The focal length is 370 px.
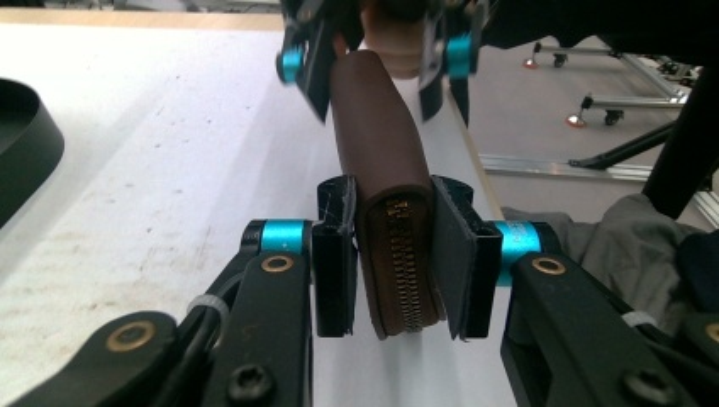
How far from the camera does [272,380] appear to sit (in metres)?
0.046

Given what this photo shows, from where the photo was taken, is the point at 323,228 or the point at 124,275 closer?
the point at 323,228

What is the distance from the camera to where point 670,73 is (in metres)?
1.794

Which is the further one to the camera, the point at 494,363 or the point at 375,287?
the point at 494,363

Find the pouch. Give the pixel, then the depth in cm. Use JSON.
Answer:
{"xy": [382, 153], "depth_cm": 10.9}

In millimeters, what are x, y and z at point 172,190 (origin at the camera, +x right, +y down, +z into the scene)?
(-116, -8, 227)

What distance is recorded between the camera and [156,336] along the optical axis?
5.6cm

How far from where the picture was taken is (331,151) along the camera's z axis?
26.1 centimetres

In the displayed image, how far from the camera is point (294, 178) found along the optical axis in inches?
9.41

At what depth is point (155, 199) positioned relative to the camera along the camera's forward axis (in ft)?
0.727

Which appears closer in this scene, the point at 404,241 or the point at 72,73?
the point at 404,241

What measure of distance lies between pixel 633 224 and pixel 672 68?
210.4cm

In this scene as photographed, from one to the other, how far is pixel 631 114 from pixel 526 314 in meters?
1.986

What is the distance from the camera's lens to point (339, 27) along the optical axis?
0.591 feet

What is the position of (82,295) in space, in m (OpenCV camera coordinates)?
(-0.132, 0.044, 0.174)

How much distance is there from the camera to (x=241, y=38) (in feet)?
1.316

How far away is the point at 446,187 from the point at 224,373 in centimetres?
7.1

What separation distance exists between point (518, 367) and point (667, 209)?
18.21 inches
